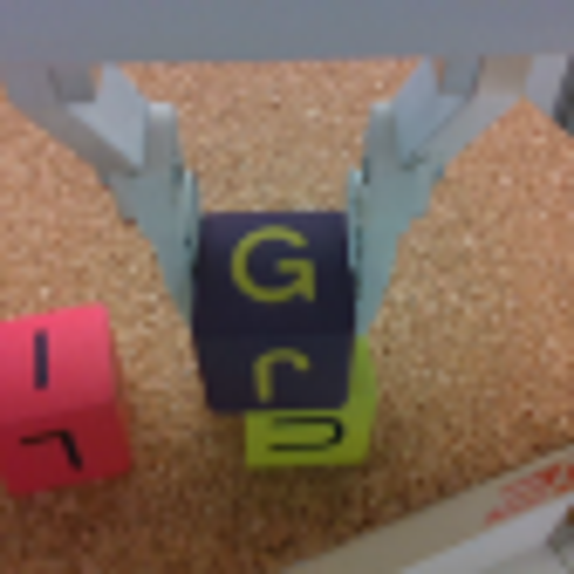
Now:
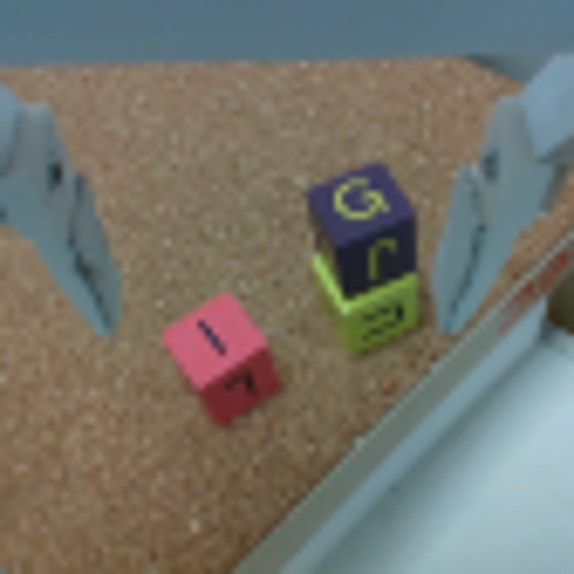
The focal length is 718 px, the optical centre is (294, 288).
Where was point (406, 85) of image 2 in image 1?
[490, 147]
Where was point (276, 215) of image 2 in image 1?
hidden
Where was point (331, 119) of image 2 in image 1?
hidden
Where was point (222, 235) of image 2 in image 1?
hidden
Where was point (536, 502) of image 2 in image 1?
out of view
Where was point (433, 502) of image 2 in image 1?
out of view
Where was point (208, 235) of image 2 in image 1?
hidden
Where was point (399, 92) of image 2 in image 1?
[478, 152]
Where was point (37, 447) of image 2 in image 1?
out of view
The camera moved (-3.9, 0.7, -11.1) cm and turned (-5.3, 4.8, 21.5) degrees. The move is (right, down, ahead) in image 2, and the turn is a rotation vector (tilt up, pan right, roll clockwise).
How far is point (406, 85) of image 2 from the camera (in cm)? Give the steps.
Match in image 1: (490, 147)
Lens distortion: small
With the camera's turn undone = (490, 147) rotated by (5.3, -4.8, -21.5) degrees = (354, 29)
Shift in y = 29 − 85 = -56 px
Pixels from centre = 29 − 288 = -259 px
Depth = (focal length × move down − pixels from centre × move ahead) ÷ shift = (718 × 0.7 − (-259) × (-11.1)) ÷ (-56) = (502.6 − 2874.9) ÷ (-56) = -2372.3 ÷ (-56) = 42.4 cm
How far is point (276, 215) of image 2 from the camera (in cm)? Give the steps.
Match in image 1: hidden, so can't triangulate
Depth ≈ 37.8 cm
